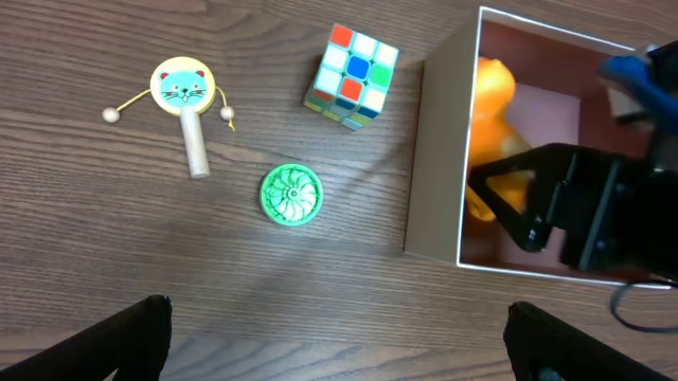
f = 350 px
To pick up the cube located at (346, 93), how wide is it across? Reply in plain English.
I'd estimate 56 mm.
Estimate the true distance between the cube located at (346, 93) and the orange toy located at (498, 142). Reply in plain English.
Around 132 mm.
